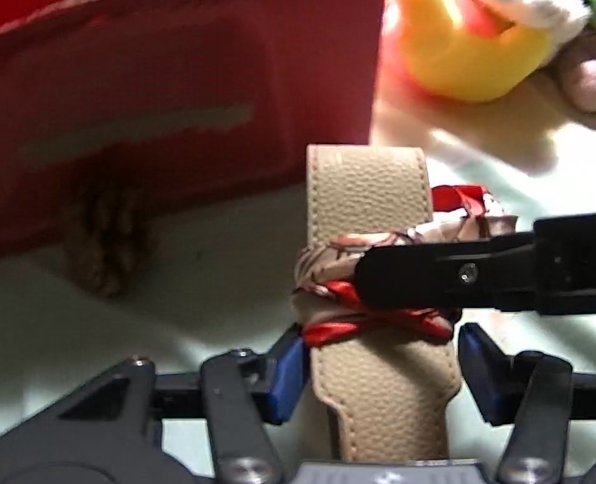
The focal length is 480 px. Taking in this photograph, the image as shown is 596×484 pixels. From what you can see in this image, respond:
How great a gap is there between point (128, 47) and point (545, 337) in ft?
0.738

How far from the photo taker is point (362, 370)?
127 mm

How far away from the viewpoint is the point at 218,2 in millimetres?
174

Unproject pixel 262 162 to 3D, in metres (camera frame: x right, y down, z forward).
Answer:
(-0.019, -0.041, 0.247)

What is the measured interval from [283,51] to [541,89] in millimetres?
233

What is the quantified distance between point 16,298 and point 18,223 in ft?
0.129

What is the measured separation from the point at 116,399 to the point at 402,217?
8.9cm

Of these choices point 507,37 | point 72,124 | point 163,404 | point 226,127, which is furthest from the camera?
point 507,37

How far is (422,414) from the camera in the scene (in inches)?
4.78

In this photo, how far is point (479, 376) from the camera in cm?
11.1

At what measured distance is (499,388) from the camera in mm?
96

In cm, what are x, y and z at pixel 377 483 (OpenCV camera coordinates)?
(1.0, 3.3, 5.9)

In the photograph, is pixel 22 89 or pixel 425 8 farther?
pixel 425 8

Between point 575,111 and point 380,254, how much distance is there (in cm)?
28.5

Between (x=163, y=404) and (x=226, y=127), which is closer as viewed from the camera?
(x=163, y=404)

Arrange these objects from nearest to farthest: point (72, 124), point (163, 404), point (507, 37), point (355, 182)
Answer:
point (163, 404)
point (355, 182)
point (72, 124)
point (507, 37)

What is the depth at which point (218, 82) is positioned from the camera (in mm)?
204

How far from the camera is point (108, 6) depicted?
6.33 inches

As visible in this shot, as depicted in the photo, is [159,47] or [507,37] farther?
[507,37]

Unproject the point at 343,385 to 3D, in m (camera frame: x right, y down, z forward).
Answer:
(0.012, 0.039, 0.126)

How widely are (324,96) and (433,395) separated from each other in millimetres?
156

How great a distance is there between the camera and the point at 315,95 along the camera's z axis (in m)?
0.225

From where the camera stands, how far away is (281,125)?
0.233 meters
